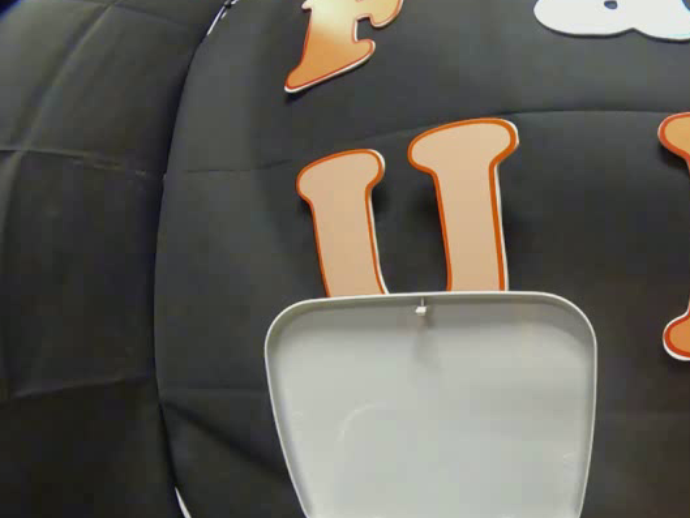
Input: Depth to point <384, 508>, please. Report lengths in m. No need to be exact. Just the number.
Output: 0.26
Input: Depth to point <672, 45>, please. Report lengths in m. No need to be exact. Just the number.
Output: 0.37
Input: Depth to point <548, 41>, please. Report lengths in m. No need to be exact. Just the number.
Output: 0.48
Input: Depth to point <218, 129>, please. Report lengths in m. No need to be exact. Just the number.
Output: 0.79
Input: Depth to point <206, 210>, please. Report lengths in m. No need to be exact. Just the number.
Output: 0.76
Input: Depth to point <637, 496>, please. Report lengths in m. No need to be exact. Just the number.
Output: 0.36
